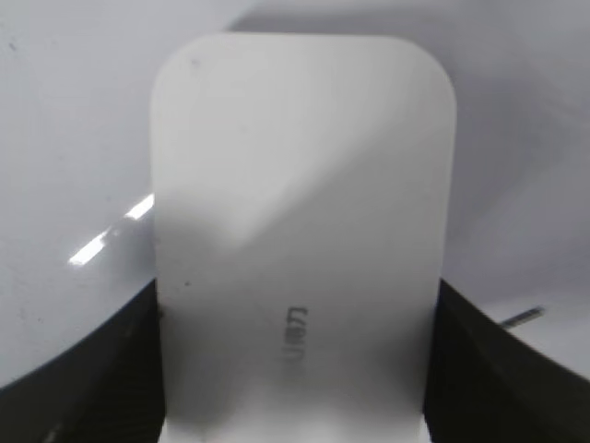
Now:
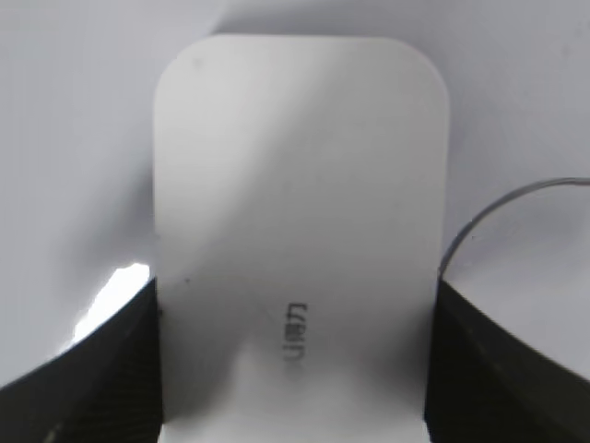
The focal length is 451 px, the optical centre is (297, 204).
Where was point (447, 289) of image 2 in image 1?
on the gripper
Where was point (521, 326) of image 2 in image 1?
out of view
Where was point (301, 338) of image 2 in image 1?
moved
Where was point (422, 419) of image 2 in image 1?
moved
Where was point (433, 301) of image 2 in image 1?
on the gripper
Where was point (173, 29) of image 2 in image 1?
out of view
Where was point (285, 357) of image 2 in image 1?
moved
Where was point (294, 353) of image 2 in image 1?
moved
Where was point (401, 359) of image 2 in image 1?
moved
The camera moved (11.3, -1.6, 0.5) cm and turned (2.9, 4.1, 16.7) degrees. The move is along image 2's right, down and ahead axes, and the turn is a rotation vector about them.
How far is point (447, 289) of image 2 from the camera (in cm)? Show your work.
Same point in image 1: it moves with the camera, so can't triangulate
Estimated depth ~ 10.4 cm
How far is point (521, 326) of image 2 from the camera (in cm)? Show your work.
Same point in image 1: out of view, so can't triangulate
Estimated depth ~ 14.9 cm
